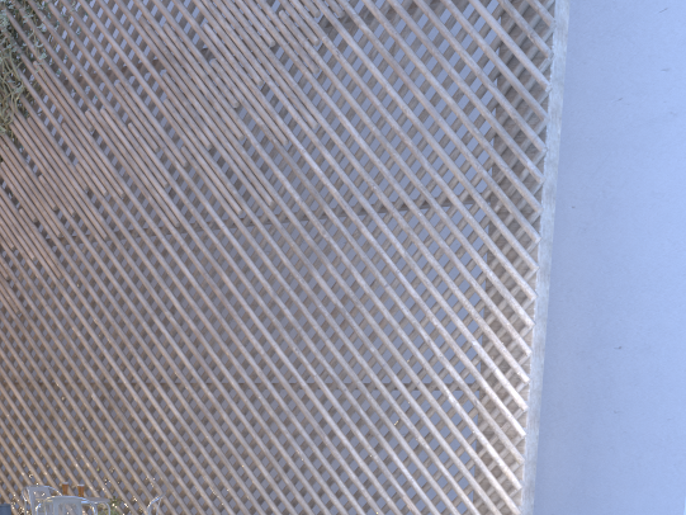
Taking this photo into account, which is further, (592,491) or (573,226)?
(573,226)

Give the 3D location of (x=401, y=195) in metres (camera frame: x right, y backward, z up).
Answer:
(0.26, -5.14, 0.24)

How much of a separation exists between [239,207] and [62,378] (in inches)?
63.6

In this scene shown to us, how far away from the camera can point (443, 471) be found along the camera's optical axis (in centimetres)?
480

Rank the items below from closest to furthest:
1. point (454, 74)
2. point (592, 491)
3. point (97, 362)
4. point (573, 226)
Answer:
point (454, 74)
point (592, 491)
point (573, 226)
point (97, 362)

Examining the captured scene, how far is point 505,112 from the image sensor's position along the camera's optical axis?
4967 mm

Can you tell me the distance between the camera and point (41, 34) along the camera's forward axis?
6646 millimetres

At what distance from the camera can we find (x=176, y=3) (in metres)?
6.06

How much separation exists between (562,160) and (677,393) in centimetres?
134

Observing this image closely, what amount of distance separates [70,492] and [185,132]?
2.05 metres

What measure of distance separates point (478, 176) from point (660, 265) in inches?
43.0

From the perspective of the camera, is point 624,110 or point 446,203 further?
point 624,110

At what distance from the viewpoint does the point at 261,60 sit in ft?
18.7

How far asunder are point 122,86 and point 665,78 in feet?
8.89

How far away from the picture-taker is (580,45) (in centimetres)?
594

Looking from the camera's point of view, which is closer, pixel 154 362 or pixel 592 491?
pixel 592 491

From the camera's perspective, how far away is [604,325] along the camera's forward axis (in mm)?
5566

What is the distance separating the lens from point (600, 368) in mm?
5536

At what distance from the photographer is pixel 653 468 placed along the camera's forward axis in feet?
17.2

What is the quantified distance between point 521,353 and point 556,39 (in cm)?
120

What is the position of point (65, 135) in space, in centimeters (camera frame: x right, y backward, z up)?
(-150, -648, 59)

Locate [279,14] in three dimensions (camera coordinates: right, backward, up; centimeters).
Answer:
(-28, -567, 100)

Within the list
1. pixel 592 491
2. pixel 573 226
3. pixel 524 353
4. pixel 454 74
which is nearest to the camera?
pixel 524 353
